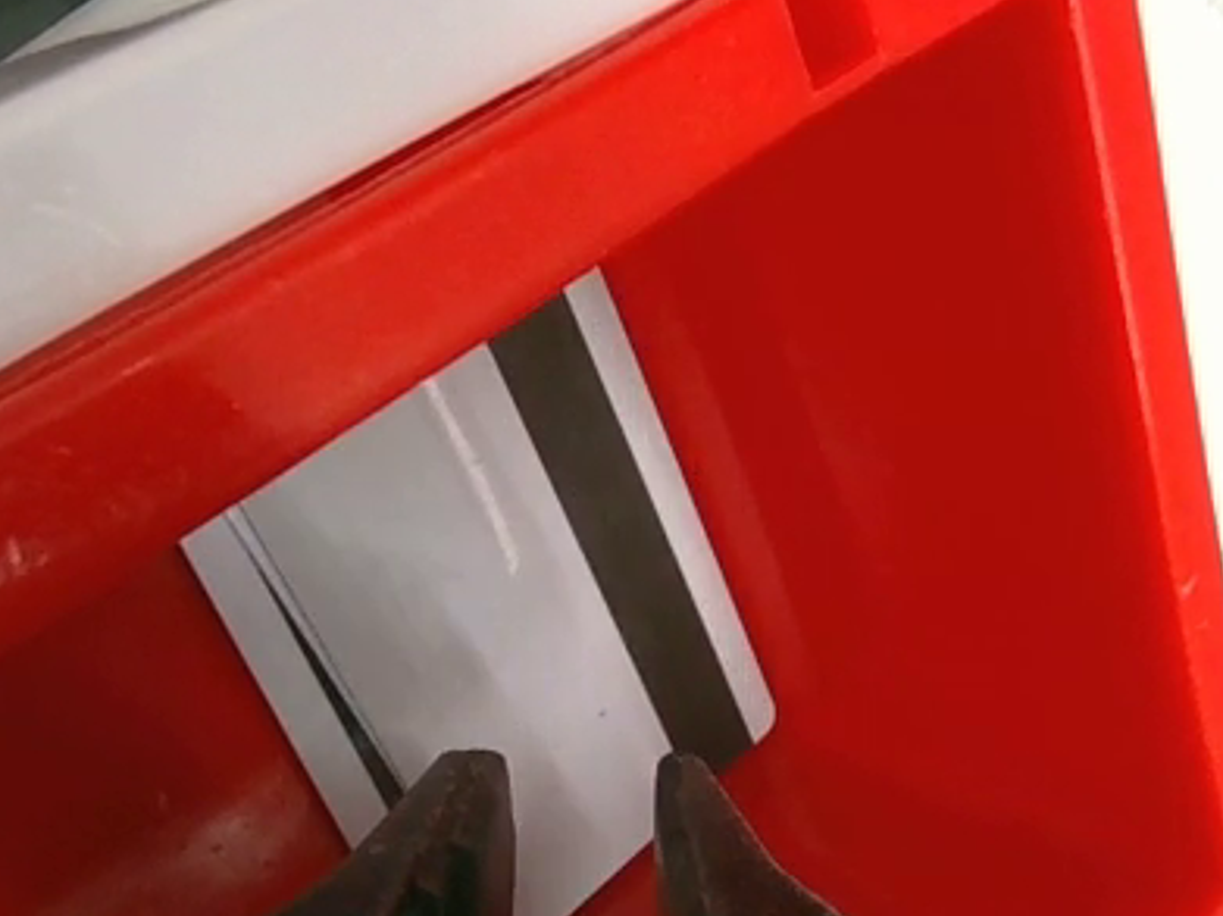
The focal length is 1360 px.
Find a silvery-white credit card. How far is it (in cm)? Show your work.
Position in the image: (467, 586)
Edges: (311, 772), (697, 522)
Apparent span = √((697 − 311)² + (772 − 522)²) = 460 px
Actual span ≈ 6.1 cm
Distance from the camera = focal length × actual span / apparent span = 1360 × 6.1 / 460 = 18.0 cm
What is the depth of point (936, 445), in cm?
14.3
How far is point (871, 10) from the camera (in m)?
0.091
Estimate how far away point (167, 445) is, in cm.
7.0
